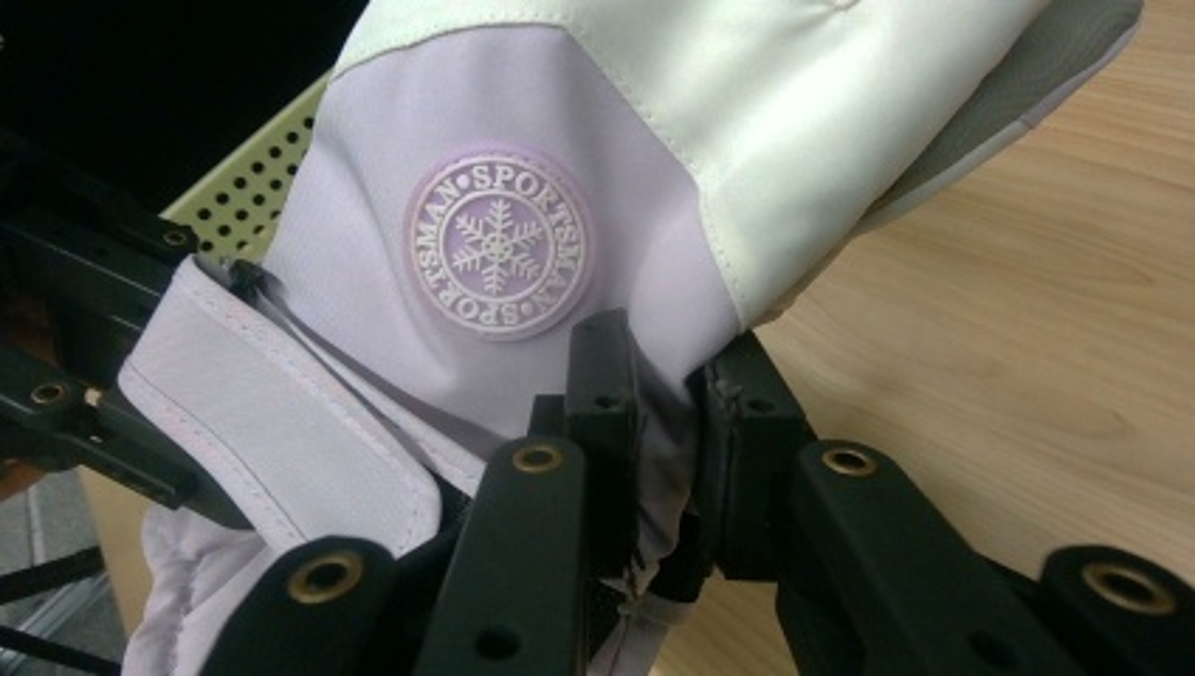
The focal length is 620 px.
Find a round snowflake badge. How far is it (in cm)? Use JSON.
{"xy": [500, 246], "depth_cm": 9.0}
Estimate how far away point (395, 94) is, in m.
0.090
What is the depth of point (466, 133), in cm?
8.7
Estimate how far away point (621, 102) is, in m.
0.086
